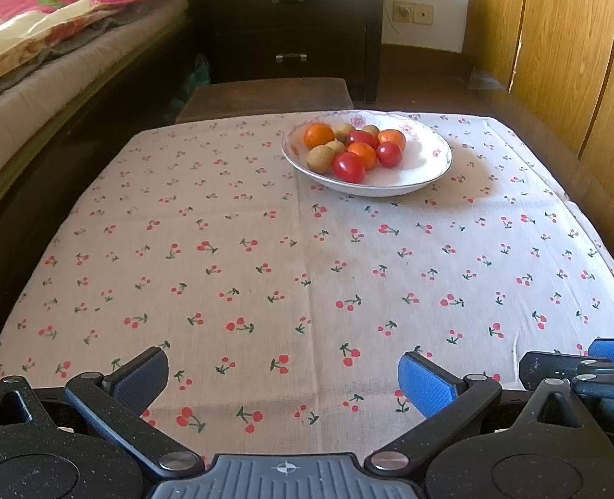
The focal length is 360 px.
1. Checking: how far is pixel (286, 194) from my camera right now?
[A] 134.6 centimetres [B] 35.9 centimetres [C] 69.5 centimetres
[B]
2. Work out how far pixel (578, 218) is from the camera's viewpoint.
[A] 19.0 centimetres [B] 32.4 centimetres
[B]
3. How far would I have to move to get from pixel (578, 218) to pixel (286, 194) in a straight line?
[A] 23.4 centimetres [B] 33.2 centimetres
[B]
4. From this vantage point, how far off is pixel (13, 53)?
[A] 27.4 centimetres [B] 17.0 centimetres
[A]
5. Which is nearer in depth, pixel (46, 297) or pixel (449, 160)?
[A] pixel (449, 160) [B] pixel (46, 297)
[B]
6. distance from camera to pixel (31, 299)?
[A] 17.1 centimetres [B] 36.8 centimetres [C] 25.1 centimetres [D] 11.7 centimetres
[C]
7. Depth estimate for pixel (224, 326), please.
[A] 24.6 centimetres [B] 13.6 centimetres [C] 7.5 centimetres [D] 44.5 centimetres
[A]
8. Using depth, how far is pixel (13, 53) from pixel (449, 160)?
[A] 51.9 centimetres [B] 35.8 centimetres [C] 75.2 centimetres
[A]
